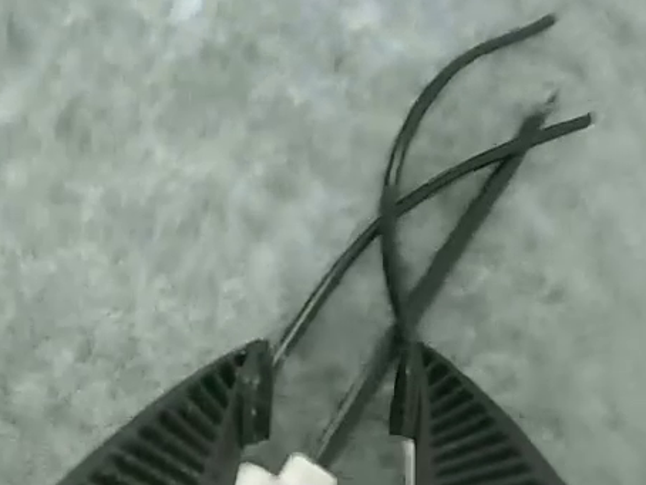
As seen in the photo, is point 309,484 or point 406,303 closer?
point 309,484

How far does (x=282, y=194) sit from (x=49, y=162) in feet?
0.178

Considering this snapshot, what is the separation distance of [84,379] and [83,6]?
0.289 feet

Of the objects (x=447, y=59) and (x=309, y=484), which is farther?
(x=447, y=59)

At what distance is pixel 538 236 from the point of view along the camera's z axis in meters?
0.183

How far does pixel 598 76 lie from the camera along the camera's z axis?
0.661ft

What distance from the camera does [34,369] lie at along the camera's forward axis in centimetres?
13.7

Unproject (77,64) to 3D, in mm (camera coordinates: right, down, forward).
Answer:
(-58, -42, 153)

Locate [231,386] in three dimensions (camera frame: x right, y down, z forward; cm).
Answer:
(-1.6, 2.6, 11.4)

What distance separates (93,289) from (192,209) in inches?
1.15

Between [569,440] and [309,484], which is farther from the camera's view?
[569,440]

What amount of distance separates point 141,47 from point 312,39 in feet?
0.146

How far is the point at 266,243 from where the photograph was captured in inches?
6.21

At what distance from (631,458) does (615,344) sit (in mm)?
31

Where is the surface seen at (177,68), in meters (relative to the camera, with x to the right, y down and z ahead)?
(-0.036, -0.043, 0.160)

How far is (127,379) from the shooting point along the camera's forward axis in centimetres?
14.2

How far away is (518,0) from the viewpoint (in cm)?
19.8

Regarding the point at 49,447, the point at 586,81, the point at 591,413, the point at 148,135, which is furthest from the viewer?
the point at 586,81

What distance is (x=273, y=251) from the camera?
15.8 cm

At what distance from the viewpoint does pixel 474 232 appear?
0.175 m

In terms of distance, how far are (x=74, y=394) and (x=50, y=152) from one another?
0.178 feet

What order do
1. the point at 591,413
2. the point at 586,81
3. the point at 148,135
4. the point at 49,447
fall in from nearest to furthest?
the point at 49,447, the point at 148,135, the point at 591,413, the point at 586,81

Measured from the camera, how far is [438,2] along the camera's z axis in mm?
189
